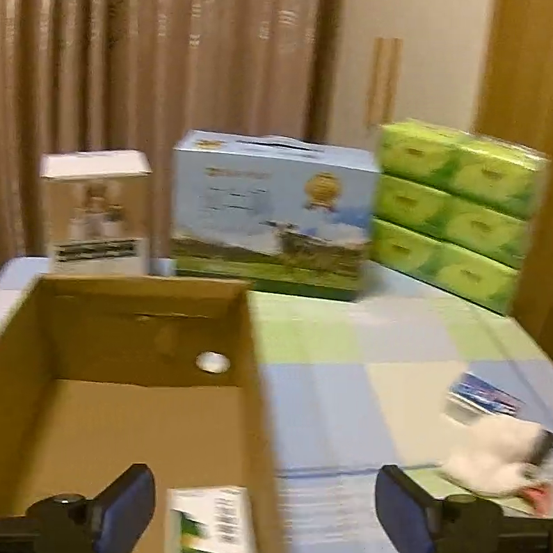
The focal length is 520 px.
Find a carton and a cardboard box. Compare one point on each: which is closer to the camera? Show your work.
Carton: at (275, 212), depth ≈ 68.9 cm
Cardboard box: at (90, 385), depth ≈ 53.9 cm
Compare the depths: 53.9 < 68.9
Closer to the camera: cardboard box
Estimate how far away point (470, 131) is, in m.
0.775
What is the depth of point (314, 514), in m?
0.433
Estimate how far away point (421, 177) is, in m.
0.759
